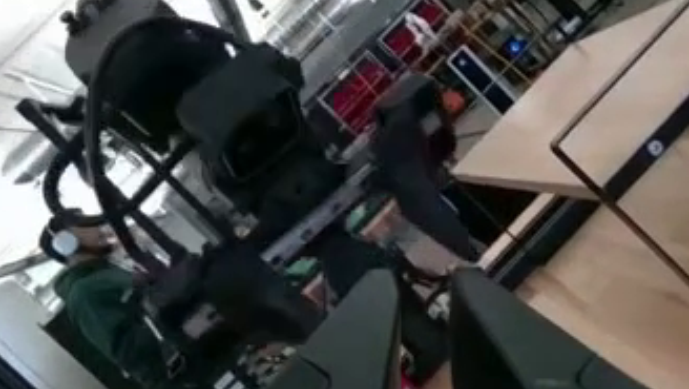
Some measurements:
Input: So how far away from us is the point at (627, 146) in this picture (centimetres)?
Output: 36 centimetres
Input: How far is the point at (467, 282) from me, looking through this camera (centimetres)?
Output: 9 centimetres
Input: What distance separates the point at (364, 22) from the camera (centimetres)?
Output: 433 centimetres
